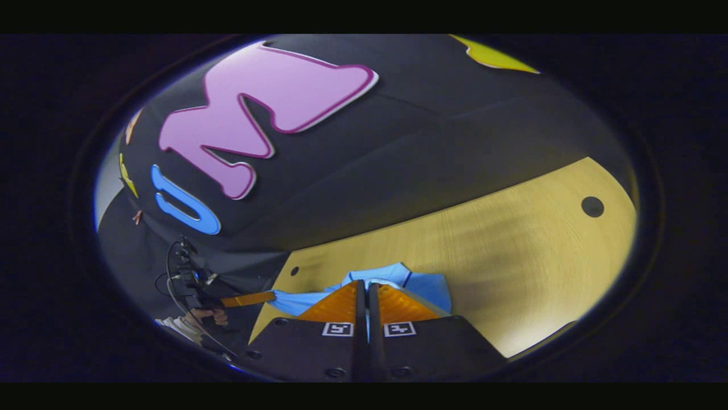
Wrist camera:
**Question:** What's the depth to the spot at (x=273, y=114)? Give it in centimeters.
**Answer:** about 19.8 cm

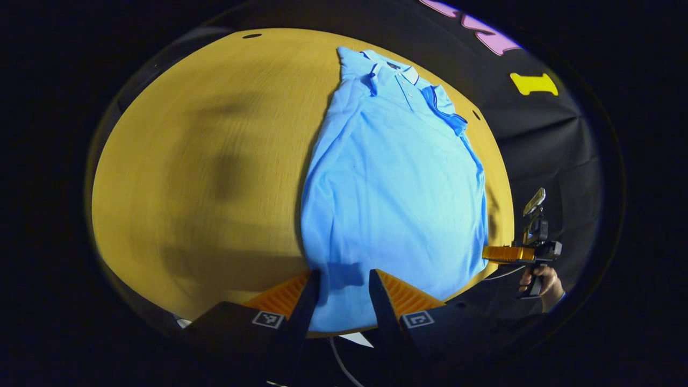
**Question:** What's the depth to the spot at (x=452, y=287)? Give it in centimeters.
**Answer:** about 19.3 cm

